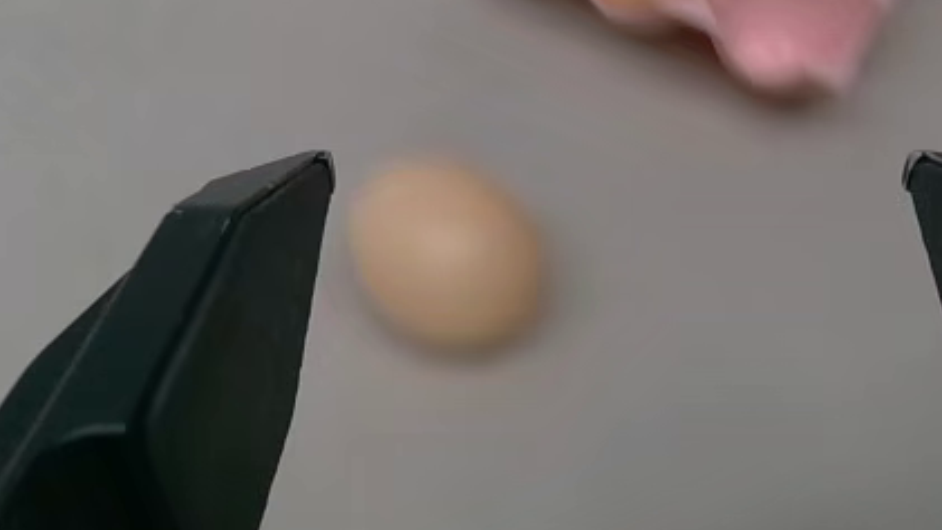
Question: What would you say the width of the loose egg is? No need to be exact. Write numbers in words.
Answer: five centimetres

Question: For this image, determine the depth of the loose egg. No need to be exact. Write numbers in words.
Answer: nineteen centimetres

